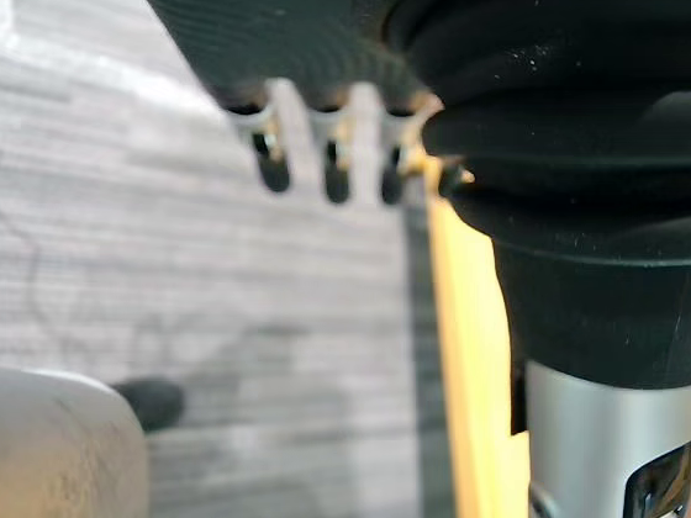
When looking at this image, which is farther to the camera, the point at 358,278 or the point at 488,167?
the point at 358,278

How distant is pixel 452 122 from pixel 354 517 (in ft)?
1.986

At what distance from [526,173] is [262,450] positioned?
0.547 metres

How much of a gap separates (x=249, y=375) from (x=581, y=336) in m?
0.527

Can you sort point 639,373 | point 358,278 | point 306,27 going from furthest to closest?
1. point 358,278
2. point 306,27
3. point 639,373

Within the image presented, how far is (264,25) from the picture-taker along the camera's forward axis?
8.2 centimetres

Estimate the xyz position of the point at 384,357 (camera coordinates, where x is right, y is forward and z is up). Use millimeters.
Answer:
(66, 627, -166)

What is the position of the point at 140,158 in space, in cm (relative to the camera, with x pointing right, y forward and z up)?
(-31.3, 58.1, 15.3)

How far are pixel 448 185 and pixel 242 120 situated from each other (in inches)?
3.26

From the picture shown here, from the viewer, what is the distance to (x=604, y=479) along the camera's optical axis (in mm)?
78

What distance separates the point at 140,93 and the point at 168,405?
487 mm

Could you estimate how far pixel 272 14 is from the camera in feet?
0.257

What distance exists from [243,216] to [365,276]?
0.762ft

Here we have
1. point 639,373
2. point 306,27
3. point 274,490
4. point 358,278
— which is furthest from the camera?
point 358,278

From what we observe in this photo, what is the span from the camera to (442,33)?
2.50 inches

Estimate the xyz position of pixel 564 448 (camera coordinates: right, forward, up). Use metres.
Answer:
(0.047, 0.078, -0.040)

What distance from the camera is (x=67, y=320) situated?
0.475 meters

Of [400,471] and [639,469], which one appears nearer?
[639,469]

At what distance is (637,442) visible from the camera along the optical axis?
0.069 meters

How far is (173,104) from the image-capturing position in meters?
0.636

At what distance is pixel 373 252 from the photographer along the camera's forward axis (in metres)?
0.691

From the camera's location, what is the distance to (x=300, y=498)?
1.666 ft
